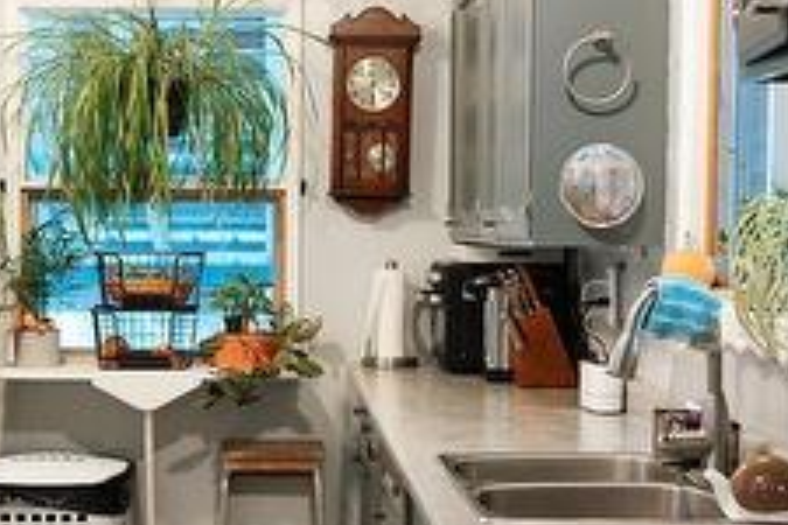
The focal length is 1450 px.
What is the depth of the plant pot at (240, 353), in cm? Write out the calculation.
Edges: (212, 352), (278, 352)
True size ≈ 20.4 cm
Apparent size = 278 - 212 = 66 px
Distance = focal length · true size / apparent size = 1450 · 20.4 / 66 = 448.2 cm
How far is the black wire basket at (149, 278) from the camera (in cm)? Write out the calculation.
Edges: (98, 281), (201, 281)
True size ≈ 33.6 cm
Apparent size = 201 - 98 = 103 px
Distance = focal length · true size / apparent size = 1450 · 33.6 / 103 = 473.0 cm
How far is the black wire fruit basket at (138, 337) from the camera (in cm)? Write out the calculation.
Edges: (93, 335), (199, 335)
True size ≈ 34.8 cm
Apparent size = 199 - 93 = 106 px
Distance = focal length · true size / apparent size = 1450 · 34.8 / 106 = 476.0 cm
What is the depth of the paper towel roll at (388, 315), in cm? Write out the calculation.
Edges: (388, 261), (388, 369)
True size ≈ 34.7 cm
Apparent size = 369 - 261 = 108 px
Distance = focal length · true size / apparent size = 1450 · 34.7 / 108 = 465.9 cm
